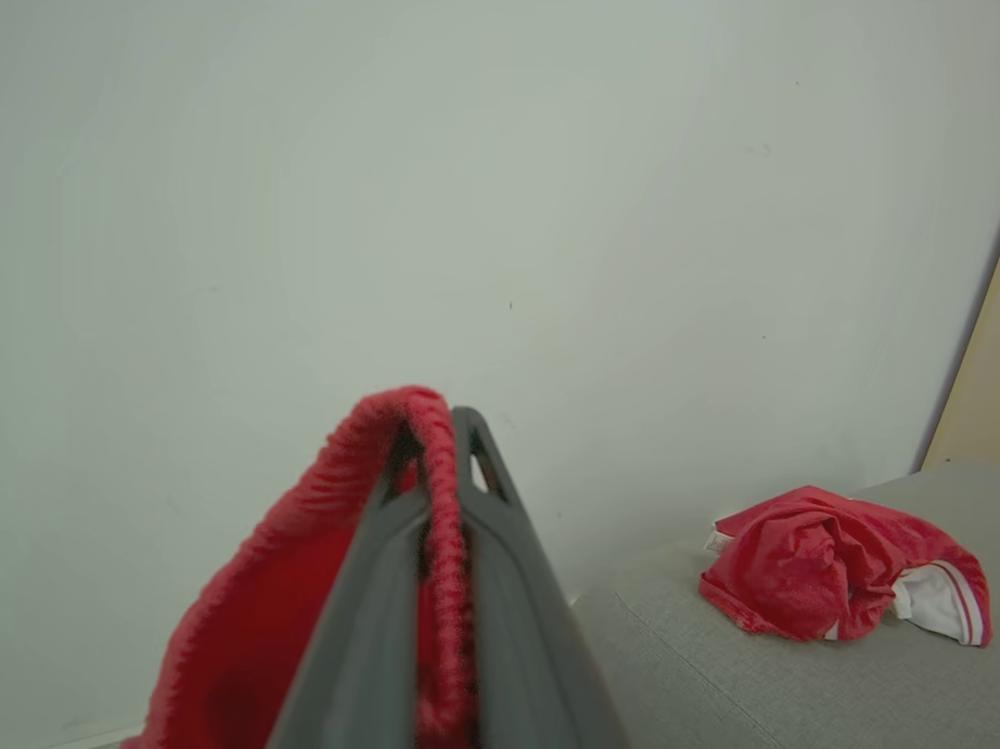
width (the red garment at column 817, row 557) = 5.1 in
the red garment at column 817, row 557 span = 9.6 in
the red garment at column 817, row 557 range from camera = 18.4 in
